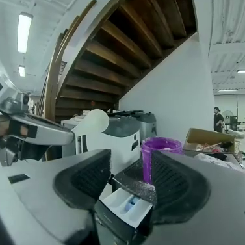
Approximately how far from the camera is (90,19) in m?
0.807

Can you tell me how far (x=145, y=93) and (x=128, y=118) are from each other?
1.184 meters

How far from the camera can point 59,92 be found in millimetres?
1261

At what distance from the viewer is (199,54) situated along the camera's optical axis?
110.1cm

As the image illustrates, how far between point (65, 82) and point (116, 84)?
3.146 feet

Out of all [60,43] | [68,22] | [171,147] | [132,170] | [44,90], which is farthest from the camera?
[44,90]

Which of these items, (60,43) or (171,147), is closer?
(171,147)

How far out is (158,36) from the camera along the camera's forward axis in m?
1.030

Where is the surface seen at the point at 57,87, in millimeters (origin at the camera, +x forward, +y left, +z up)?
(1291, 999, 491)

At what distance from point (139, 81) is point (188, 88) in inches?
37.08

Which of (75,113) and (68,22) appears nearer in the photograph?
(68,22)

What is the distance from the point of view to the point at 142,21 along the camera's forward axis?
0.780 meters

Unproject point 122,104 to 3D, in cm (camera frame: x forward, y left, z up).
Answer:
(217.4, 0.3, 40.5)

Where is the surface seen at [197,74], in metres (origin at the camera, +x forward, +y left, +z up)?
(1.230, -1.240, 0.739)

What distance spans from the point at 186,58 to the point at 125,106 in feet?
5.063

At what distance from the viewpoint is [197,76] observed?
1236 mm

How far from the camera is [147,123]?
1297 millimetres

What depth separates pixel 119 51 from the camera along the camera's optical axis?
3.683 ft

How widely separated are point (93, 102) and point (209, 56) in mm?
2719

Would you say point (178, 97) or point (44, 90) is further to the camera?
point (44, 90)

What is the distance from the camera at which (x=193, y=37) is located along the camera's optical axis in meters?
1.043

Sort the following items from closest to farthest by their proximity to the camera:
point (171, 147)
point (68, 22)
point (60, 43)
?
point (171, 147), point (68, 22), point (60, 43)

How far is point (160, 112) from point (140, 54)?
106.6 centimetres
